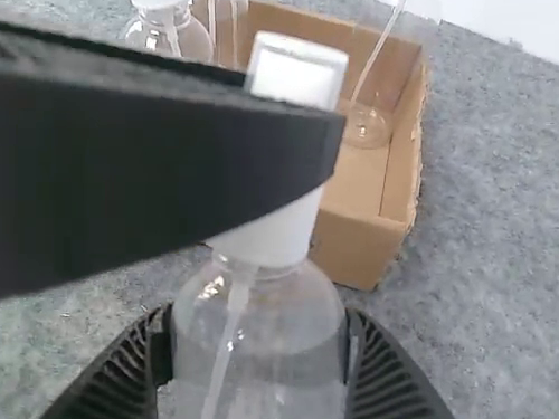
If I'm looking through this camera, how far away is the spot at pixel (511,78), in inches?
15 in

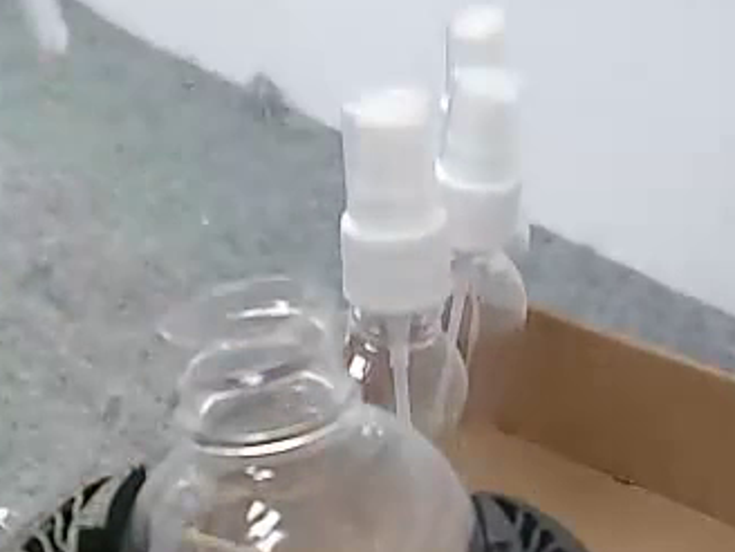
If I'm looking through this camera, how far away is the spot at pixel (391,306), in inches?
9 in

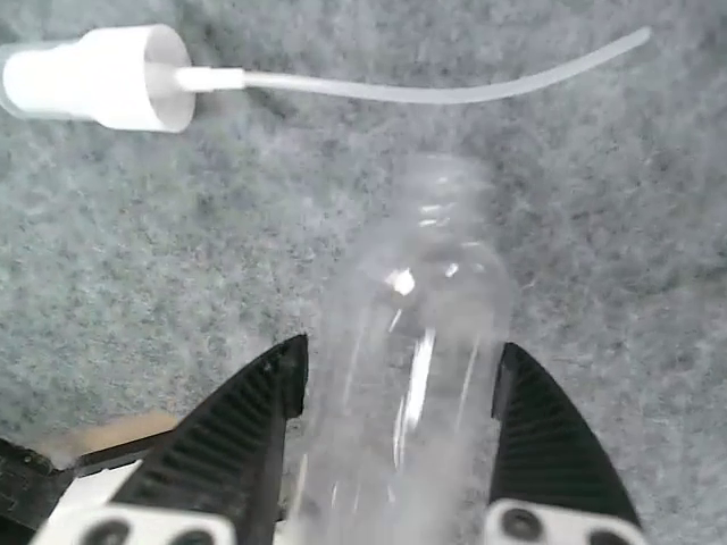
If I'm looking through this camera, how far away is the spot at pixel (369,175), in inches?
6 in

